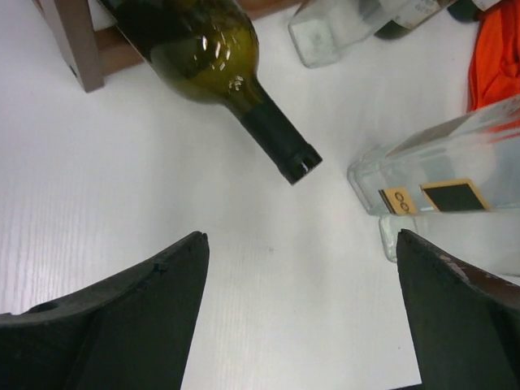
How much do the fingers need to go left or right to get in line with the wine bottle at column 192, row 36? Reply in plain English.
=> 0.068 metres left, roughly.
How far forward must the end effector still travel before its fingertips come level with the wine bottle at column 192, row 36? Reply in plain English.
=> Approx. 0.135 metres.
